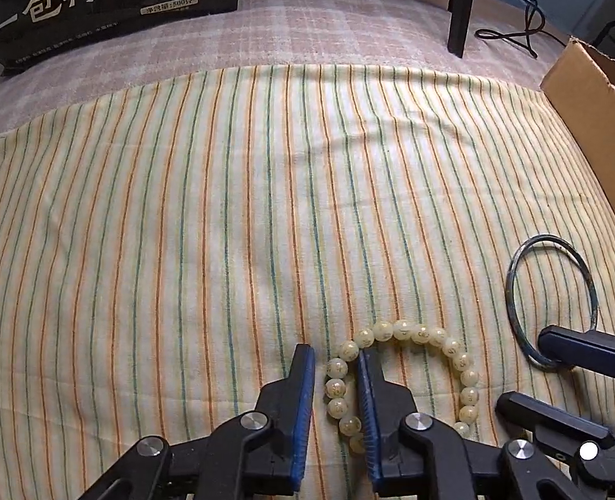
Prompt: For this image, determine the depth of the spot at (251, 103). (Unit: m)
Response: 0.166 m

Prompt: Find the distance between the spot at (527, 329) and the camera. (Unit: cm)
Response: 12.6 cm

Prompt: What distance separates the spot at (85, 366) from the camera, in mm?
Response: 103 mm

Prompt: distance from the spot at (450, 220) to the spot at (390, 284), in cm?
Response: 4.6 cm

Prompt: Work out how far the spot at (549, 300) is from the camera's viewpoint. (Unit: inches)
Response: 5.3 in

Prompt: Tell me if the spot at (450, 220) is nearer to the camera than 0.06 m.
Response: no

